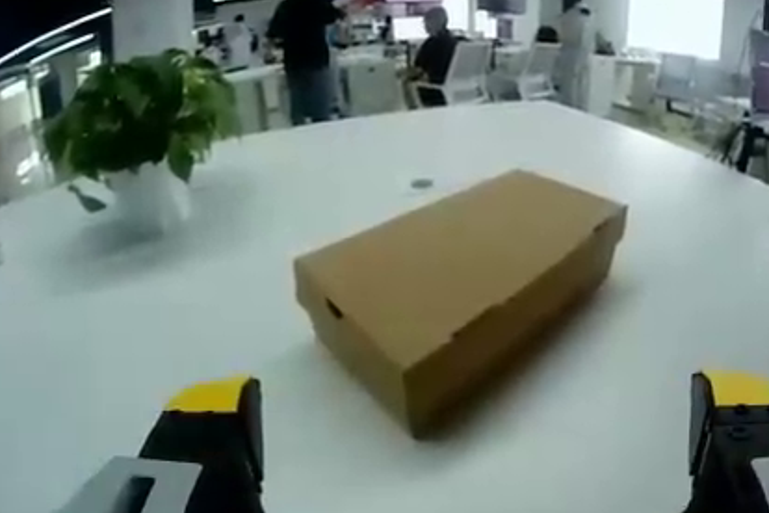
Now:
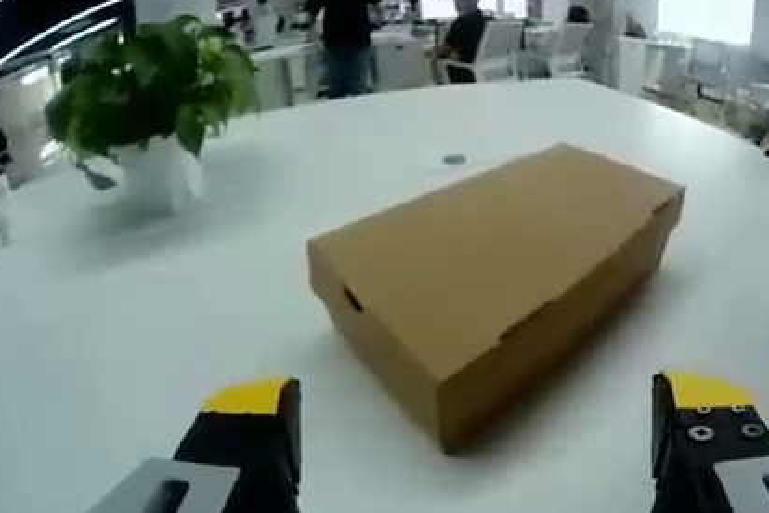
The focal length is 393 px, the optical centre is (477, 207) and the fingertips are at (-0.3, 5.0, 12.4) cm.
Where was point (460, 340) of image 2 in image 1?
[424, 338]
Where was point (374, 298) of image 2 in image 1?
[352, 307]
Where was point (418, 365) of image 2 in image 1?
[391, 362]
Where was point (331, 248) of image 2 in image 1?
[315, 265]
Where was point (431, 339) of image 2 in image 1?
[401, 339]
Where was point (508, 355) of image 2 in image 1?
[462, 352]
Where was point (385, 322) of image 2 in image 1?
[361, 326]
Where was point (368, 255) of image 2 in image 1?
[347, 271]
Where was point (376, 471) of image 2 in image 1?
[354, 455]
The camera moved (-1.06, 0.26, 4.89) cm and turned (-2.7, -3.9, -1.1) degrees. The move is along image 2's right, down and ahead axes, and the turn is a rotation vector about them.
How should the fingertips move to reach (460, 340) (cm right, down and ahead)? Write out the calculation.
Same point in image 1: (424, 338)
Lens distortion: too large to triangulate
Depth by eye ≈ 18.8 cm
Right of the camera ≈ -0.8 cm
Down from the camera ≈ 6.6 cm
Offset = (right, down, depth) − fingertips = (-0.8, 6.6, 18.8) − (-0.3, 5.0, 12.4) = (-0.5, 1.6, 6.4) cm
Is that point where the fingertips would close? no
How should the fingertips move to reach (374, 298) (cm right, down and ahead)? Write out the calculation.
Same point in image 1: (352, 307)
Lens distortion: too large to triangulate
Depth by eye ≈ 21.4 cm
Right of the camera ≈ -5.9 cm
Down from the camera ≈ 5.2 cm
Offset = (right, down, depth) − fingertips = (-5.9, 5.2, 21.4) − (-0.3, 5.0, 12.4) = (-5.6, 0.2, 9.0) cm
Is that point where the fingertips would close? no
